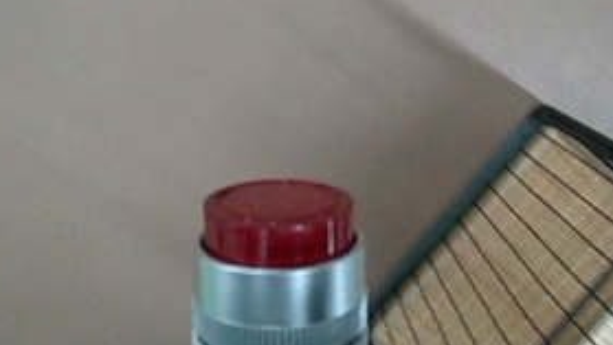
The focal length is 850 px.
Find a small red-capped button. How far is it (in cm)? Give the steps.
Position in the image: (275, 225)
Edges: (205, 224), (354, 224)
Size in pixels = 354 - 205 = 149 px
Actual size ≈ 2.4 cm
Distance = focal length · actual size / size in pixels = 850 · 2.4 / 149 = 13.7 cm
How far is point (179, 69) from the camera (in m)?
0.435
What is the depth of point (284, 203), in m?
0.144
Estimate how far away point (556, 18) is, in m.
0.450
